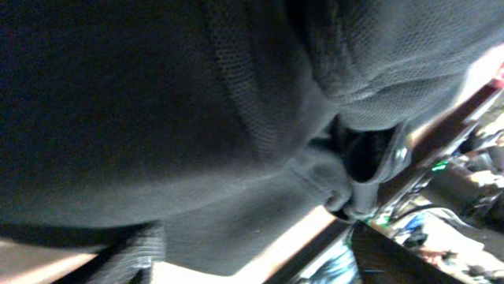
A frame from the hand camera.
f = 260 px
<question>Fingertips to the black cloth at [172, 97]: how far, in centimetres? Answer in a sentence.</question>
<answer>I estimate 5.9 centimetres.</answer>
